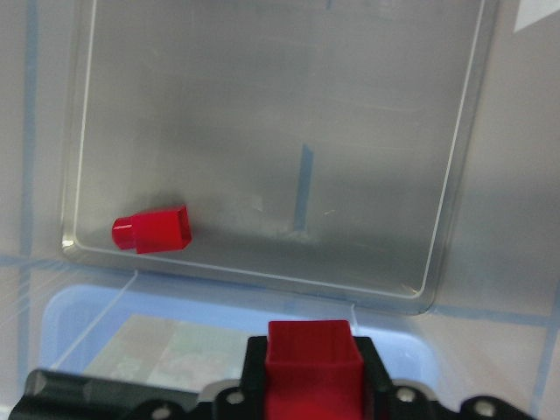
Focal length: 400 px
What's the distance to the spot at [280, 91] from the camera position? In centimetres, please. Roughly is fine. ~33 cm
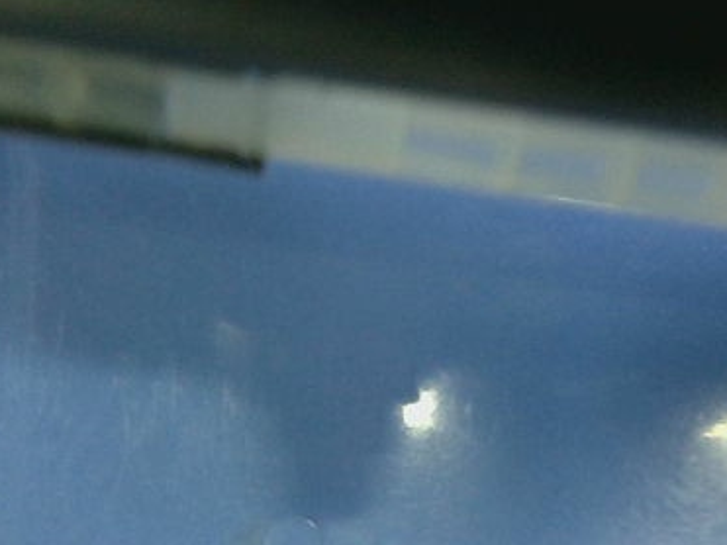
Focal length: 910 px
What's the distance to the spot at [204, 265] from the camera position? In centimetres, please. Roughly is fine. ~25 cm
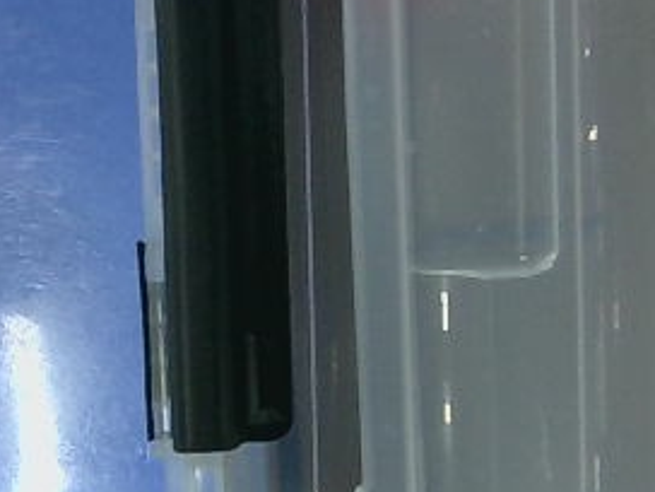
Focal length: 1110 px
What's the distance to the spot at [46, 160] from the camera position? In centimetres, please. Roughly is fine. ~45 cm
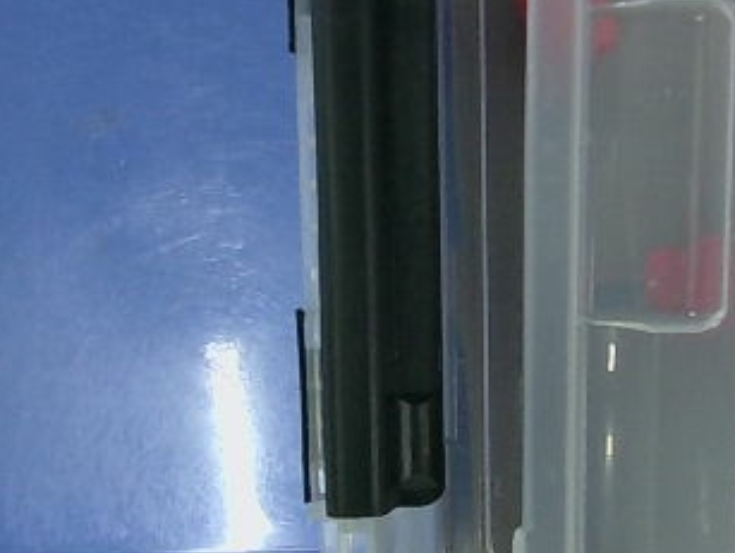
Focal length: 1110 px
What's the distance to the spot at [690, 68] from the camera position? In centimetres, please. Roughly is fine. ~45 cm
